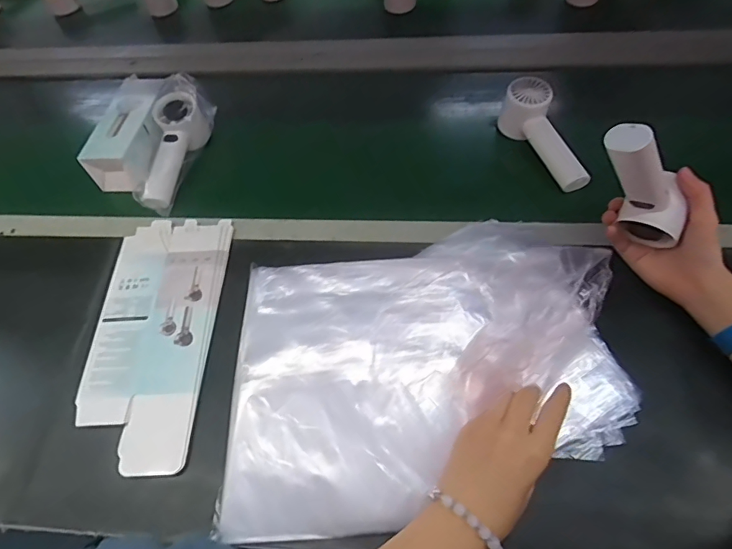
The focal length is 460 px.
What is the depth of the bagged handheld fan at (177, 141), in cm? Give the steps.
Edges: (199, 85), (140, 204)
True span ≈ 17.8 cm
Apparent span = √((199 - 140)² + (204 - 85)²) = 133 px
Depth = focal length × true span / apparent span = 460 × 17.8 / 133 = 61.6 cm
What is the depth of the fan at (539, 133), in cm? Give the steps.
Edges: (517, 78), (567, 193)
True span ≈ 15.9 cm
Apparent span = √((567 - 517)² + (193 - 78)²) = 125 px
Depth = focal length × true span / apparent span = 460 × 15.9 / 125 = 58.5 cm
